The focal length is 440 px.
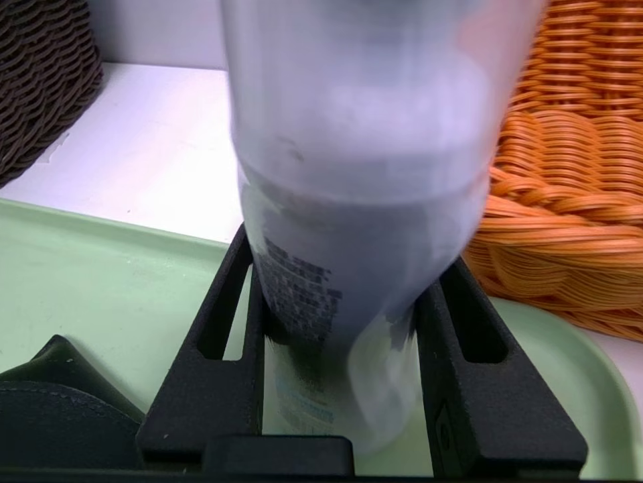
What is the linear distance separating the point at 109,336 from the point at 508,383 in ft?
0.533

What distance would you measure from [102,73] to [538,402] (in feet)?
1.160

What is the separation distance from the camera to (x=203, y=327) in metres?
0.082

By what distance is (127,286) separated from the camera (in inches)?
7.71

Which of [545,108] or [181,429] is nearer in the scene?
[181,429]

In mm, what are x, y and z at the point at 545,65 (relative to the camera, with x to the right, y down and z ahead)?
(115, -91, 230)

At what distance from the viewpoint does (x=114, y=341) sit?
178mm

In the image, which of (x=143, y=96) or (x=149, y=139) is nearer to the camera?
(x=149, y=139)

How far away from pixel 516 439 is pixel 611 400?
0.356ft

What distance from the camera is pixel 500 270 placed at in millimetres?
150

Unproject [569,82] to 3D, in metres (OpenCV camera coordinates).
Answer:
(0.128, -0.082, 0.232)

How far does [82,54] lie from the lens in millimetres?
282

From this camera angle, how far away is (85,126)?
0.287 m

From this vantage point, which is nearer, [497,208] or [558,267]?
[497,208]

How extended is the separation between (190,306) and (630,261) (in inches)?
6.12

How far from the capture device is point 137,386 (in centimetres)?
16.4

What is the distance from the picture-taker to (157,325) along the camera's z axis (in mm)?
181
